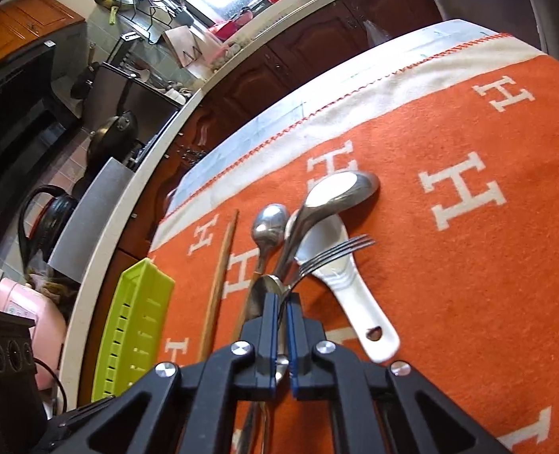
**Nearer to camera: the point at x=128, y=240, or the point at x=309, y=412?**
the point at x=309, y=412

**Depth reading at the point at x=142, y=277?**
around 23.9 cm

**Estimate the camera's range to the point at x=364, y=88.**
around 22.9 cm

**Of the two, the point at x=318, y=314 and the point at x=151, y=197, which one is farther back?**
the point at x=151, y=197

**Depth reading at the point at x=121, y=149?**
around 72.3 cm

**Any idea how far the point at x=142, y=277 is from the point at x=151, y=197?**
around 39.6 cm

